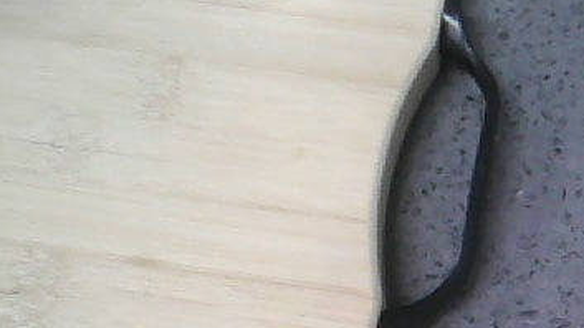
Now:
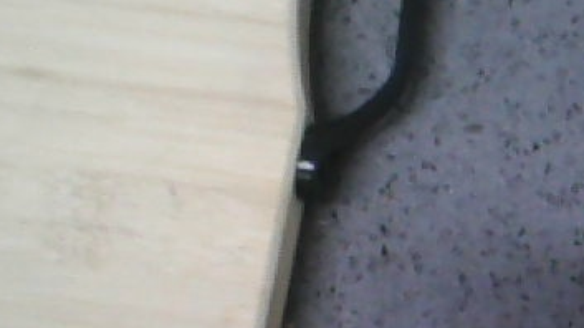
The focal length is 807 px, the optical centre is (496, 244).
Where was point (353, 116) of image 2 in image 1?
[421, 301]
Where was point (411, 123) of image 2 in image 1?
[472, 307]
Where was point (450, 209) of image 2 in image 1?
out of view
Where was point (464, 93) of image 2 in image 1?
[520, 280]
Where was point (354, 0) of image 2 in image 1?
[425, 194]
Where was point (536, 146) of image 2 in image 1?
out of view
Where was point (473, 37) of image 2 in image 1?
[530, 229]
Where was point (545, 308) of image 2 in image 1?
out of view
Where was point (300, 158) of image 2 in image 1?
out of view
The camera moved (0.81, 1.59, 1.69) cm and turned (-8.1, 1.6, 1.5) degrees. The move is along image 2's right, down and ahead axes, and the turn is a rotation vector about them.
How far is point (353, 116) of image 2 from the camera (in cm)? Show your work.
Match in image 1: (421, 301)
Lens distortion: small
Corrected for the turn = (421, 301) rotated by (8.1, -1.6, -1.5) degrees = (398, 189)
Parallax in y = 189 - 116 = 73 px
Pixels from centre = 189 - 244 = -55 px
Depth = (focal length * move down - pixels from centre * move ahead) / parallax = (807 * 1.59 - (-55) * 1.69) / 73 = (1283.13 - (-92.95)) / 73 = 1376.08 / 73 = 18.9 cm
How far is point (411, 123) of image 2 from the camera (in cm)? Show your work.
Match in image 1: (472, 307)
Lens distortion: small
Corrected for the turn = (472, 307) rotated by (8.1, -1.6, -1.5) degrees = (450, 194)
Parallax in y = 194 - 123 = 71 px
Pixels from centre = 194 - 244 = -50 px
Depth = (focal length * move down - pixels from centre * move ahead) / parallax = (807 * 1.59 - (-50) * 1.69) / 71 = (1283.13 - (-84.5)) / 71 = 1367.63 / 71 = 19.3 cm
